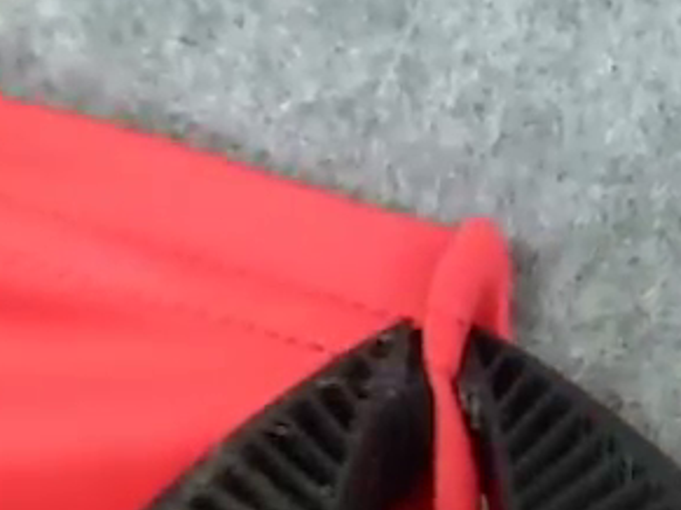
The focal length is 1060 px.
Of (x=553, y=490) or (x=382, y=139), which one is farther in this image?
(x=382, y=139)

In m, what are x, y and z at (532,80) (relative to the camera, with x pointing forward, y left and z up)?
(0.123, -0.022, 0.021)

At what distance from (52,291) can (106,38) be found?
29mm

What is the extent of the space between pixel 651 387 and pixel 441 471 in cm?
2.9

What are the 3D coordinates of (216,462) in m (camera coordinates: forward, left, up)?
(0.106, 0.012, -0.020)

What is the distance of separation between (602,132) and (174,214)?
51 mm

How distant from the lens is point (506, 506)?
10.2cm

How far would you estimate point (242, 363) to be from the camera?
5.01 inches

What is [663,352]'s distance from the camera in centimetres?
12.7

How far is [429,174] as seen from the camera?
0.411ft

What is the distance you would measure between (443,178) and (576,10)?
2.5 cm

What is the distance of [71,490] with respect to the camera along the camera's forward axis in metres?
0.127

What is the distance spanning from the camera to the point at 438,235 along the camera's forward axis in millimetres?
125

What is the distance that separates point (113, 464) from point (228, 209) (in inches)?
1.26

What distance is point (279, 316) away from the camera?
0.416 ft

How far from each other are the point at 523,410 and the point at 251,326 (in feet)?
0.110

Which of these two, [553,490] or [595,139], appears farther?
[595,139]

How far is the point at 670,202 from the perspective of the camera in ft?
0.409

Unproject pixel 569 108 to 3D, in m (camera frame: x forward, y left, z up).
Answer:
(0.123, -0.027, 0.017)

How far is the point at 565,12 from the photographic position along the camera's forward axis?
122 mm
